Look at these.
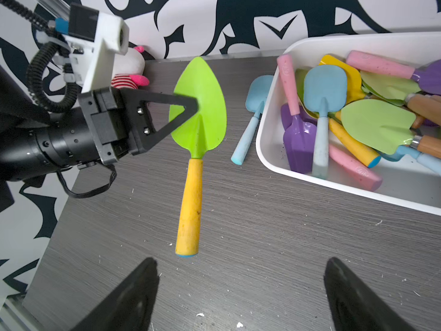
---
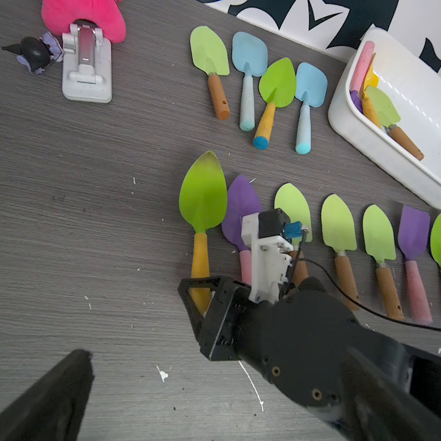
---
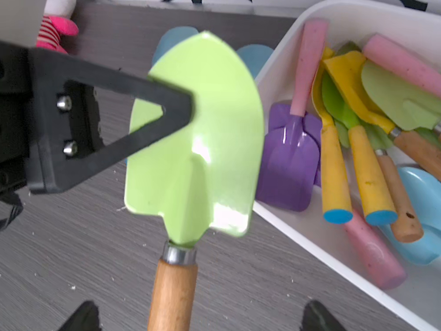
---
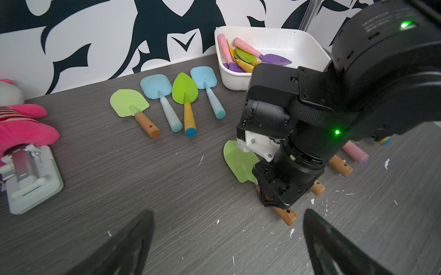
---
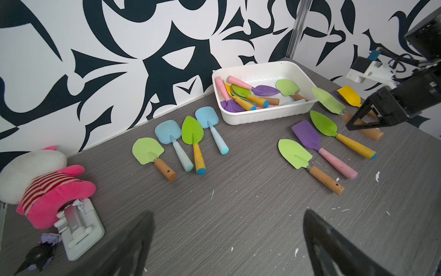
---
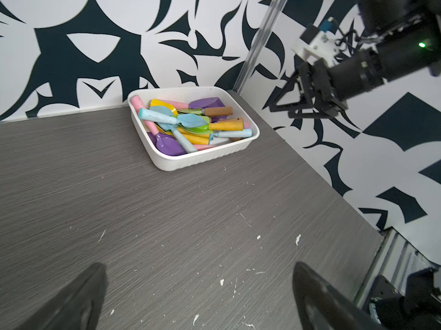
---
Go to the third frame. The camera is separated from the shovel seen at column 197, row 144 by 15.7 cm.
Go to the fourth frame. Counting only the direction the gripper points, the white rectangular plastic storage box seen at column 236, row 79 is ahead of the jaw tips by 35.9 cm.
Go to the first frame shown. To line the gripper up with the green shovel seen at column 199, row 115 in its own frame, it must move 1.4 cm up.
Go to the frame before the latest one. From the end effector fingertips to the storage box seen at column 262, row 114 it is 42.3 cm.
